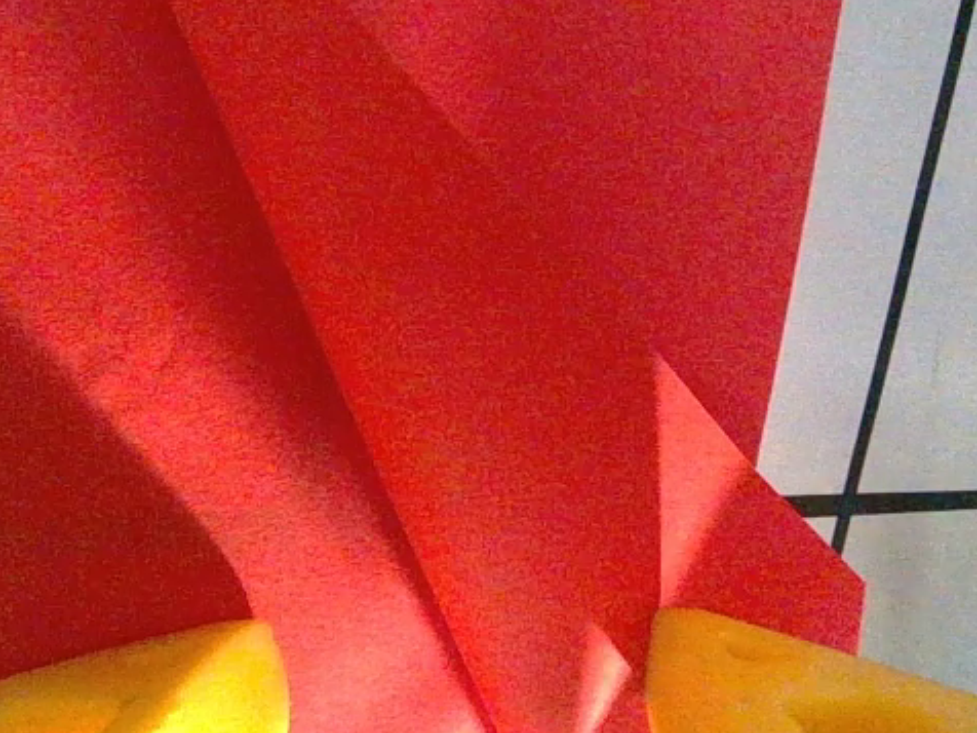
**what correction lines the end effector up with the red paper at (532, 185)? horizontal and vertical
Answer in mm. A rough figure will do.**
right: 10mm, up: 48mm

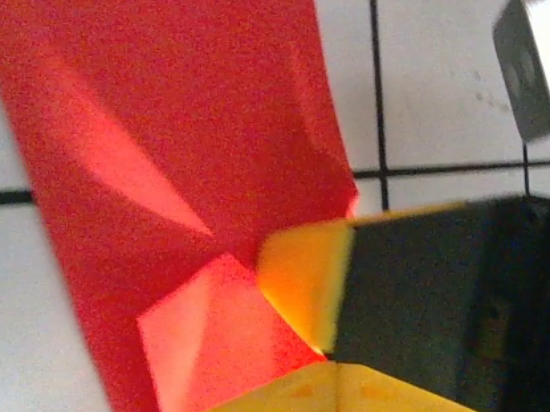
**what correction lines the end effector up with the red paper at (146, 13)? horizontal and vertical
Answer in mm. A rough figure will do.**
left: 50mm, up: 54mm

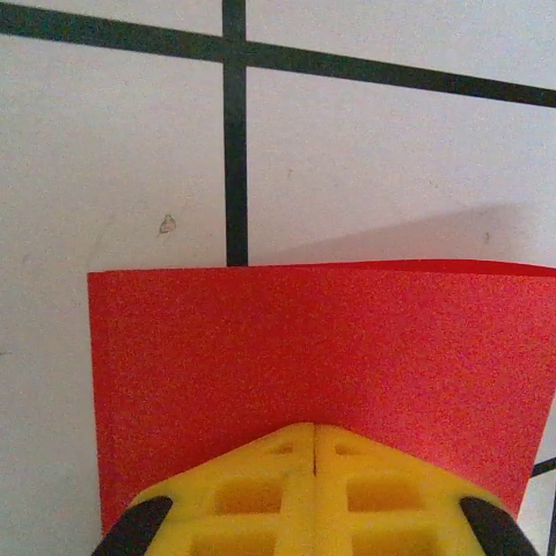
**what correction lines the end effector up with the red paper at (434, 358)? horizontal and vertical
Answer in mm. A rough figure will do.**
right: 25mm, up: 18mm

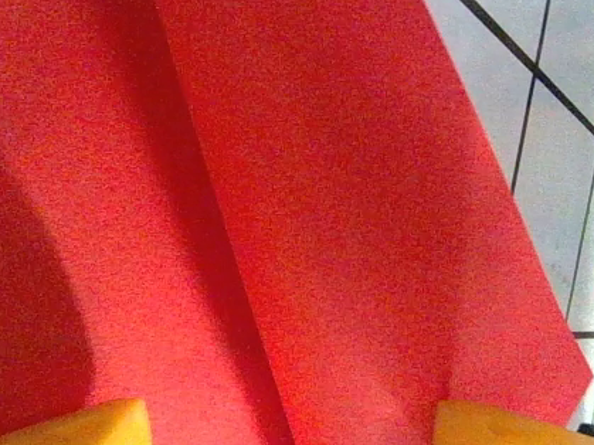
**what correction lines the end effector up with the red sheet at (36, 268)? horizontal and vertical
Answer in mm. A rough figure will do.**
left: 37mm, up: 30mm

